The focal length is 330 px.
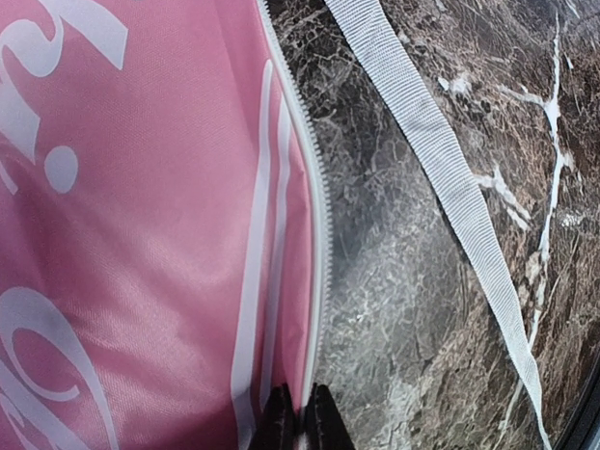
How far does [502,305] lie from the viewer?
0.115 m

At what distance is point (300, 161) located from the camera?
0.330ft

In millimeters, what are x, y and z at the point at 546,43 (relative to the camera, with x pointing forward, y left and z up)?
(138, -148, 107)

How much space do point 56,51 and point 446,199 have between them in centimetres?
15.6

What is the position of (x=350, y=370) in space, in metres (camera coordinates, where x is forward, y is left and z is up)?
(0.101, -0.017, -0.048)

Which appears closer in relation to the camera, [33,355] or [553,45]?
[33,355]

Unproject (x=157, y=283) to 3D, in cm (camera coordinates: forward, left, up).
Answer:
(9.7, 4.5, -1.9)

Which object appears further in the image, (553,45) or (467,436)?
(553,45)

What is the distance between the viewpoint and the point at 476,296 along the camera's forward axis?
0.369 feet

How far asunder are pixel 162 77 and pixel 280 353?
0.322ft

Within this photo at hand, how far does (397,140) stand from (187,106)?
2.82 inches

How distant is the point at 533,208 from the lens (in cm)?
12.2

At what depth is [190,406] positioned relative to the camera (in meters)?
0.098

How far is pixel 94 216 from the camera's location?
0.309 feet

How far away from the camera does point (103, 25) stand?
0.300 ft

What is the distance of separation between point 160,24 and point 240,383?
0.128 metres

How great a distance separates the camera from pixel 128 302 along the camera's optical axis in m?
0.096

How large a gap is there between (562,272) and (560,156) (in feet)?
0.191

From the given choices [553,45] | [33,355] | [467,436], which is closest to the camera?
[33,355]

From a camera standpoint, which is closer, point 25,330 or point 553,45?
point 25,330

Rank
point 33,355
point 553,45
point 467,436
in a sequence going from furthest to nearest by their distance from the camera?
1. point 553,45
2. point 467,436
3. point 33,355

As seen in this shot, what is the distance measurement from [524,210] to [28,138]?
200mm

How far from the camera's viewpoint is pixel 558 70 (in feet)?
0.452
